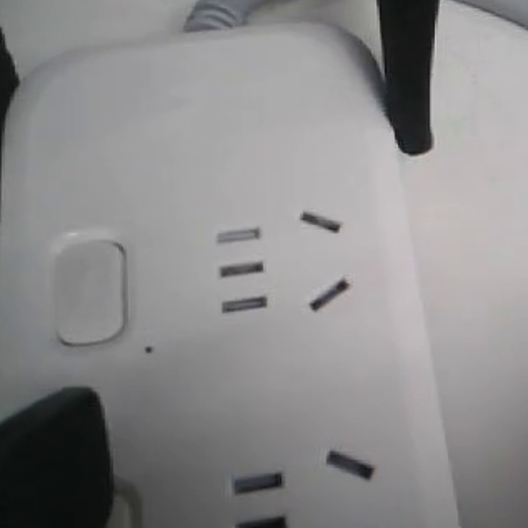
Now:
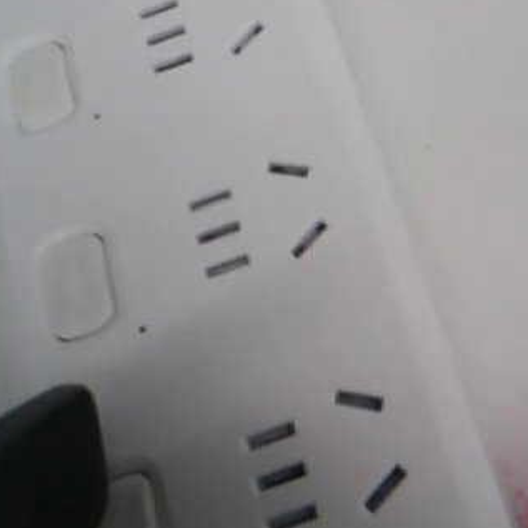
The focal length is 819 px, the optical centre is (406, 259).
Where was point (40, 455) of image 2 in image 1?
on the gripper
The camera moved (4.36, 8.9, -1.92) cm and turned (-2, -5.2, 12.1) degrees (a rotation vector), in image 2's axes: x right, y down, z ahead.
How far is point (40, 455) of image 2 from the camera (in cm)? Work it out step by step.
Match in image 1: it moves with the camera, so can't triangulate
Depth: about 10.2 cm
